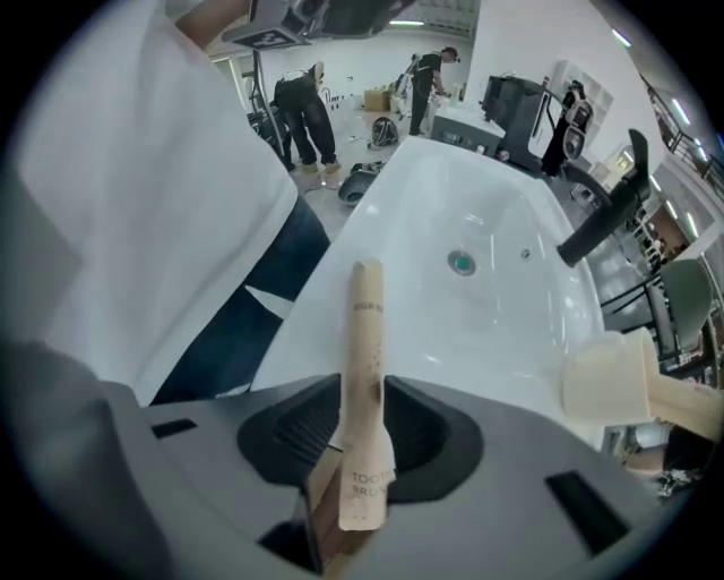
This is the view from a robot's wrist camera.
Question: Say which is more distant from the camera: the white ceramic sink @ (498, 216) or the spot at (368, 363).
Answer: the white ceramic sink @ (498, 216)

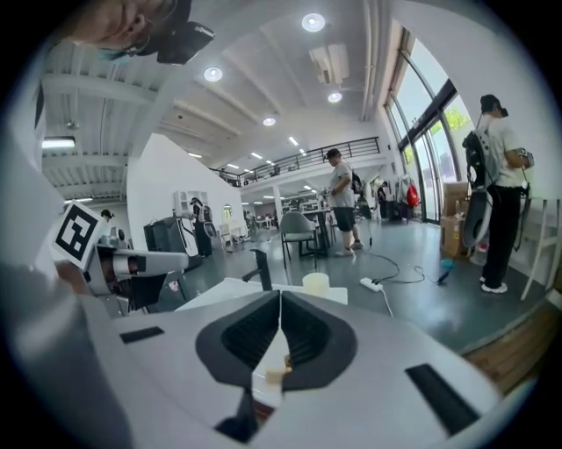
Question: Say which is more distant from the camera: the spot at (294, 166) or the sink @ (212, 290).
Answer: the spot at (294, 166)

